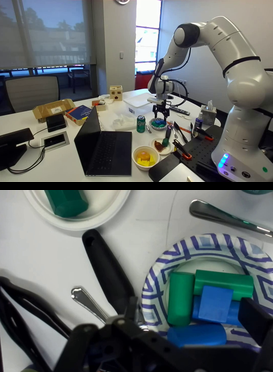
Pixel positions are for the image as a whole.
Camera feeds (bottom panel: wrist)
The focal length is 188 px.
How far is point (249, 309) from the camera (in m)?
0.143
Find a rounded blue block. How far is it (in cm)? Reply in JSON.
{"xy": [196, 334], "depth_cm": 18.8}
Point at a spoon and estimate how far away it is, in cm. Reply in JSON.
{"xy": [233, 219], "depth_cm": 21.4}
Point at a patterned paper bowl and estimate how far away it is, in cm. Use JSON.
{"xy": [270, 292], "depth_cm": 18.2}
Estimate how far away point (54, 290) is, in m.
0.265
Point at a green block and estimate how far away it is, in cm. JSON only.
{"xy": [68, 203], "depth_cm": 20.6}
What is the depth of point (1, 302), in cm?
26.3
